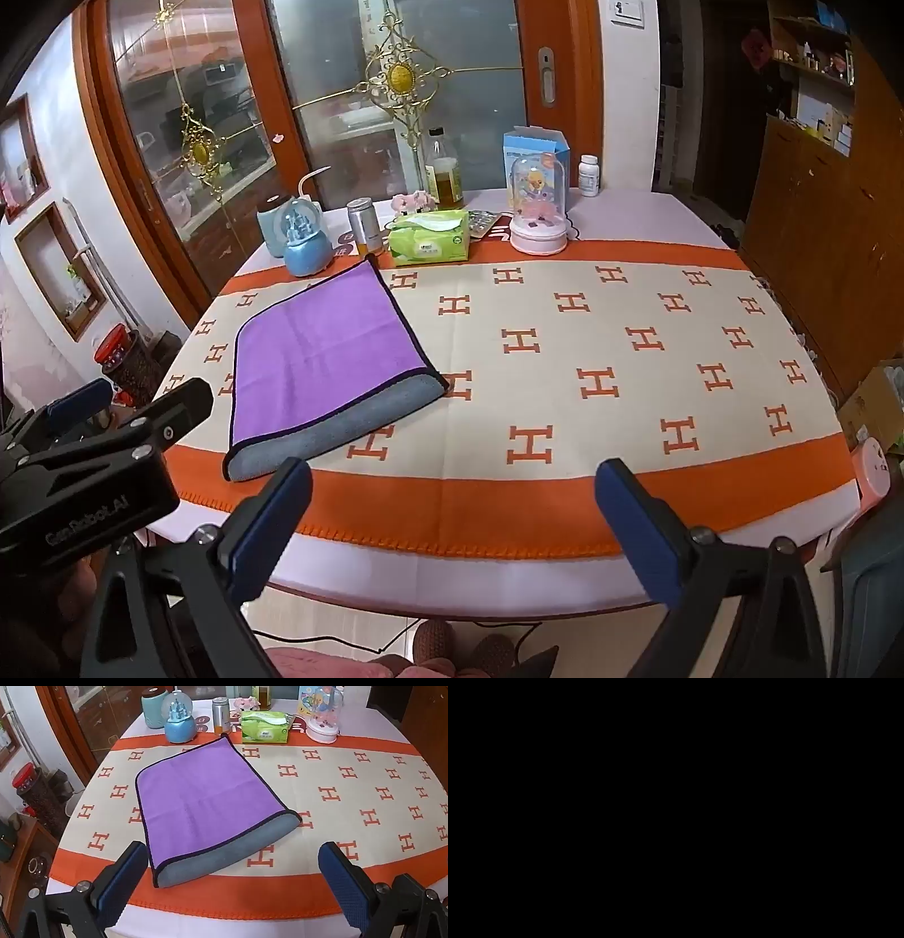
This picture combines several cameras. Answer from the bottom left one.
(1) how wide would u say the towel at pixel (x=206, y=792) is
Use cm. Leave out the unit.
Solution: 29.1
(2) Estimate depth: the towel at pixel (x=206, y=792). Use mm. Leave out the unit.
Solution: 459
